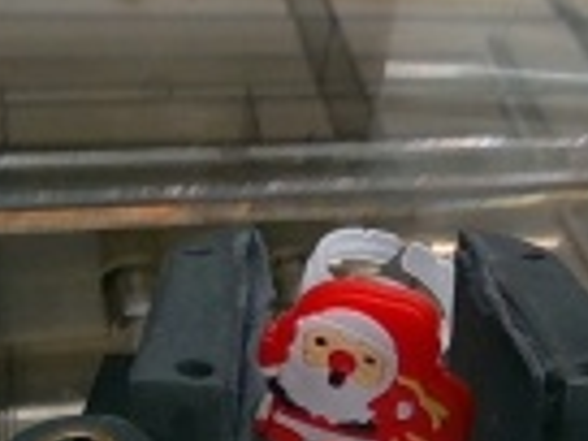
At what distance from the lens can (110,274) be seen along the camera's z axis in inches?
5.61

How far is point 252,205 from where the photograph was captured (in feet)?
0.453

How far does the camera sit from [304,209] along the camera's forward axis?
14.0 cm

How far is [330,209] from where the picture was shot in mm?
141

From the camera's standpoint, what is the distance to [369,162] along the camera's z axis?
145 millimetres

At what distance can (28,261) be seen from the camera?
138mm

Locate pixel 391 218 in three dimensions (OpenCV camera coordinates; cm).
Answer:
(1.5, 0.0, 14.8)

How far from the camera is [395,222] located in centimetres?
14.9

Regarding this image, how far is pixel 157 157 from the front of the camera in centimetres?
14.1

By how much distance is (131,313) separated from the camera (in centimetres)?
14.0
